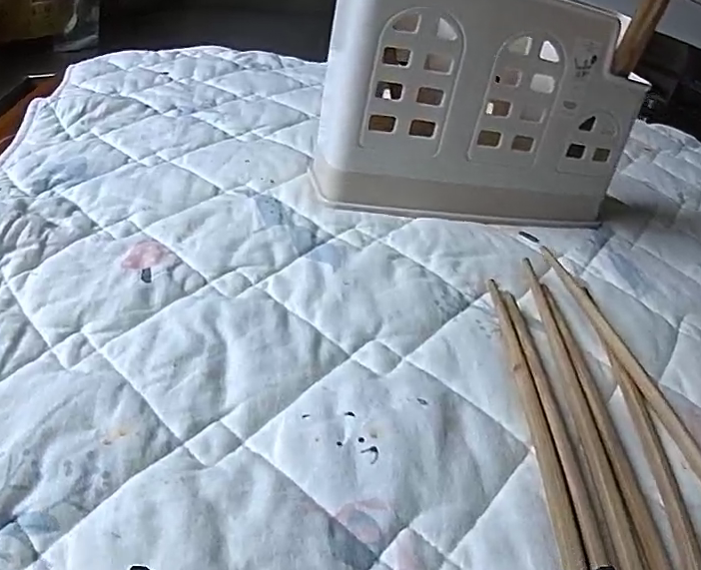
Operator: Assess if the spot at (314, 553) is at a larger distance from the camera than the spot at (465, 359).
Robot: No
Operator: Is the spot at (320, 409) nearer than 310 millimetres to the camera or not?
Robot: Yes
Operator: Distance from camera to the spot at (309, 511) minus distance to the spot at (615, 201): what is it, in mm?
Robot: About -267 millimetres
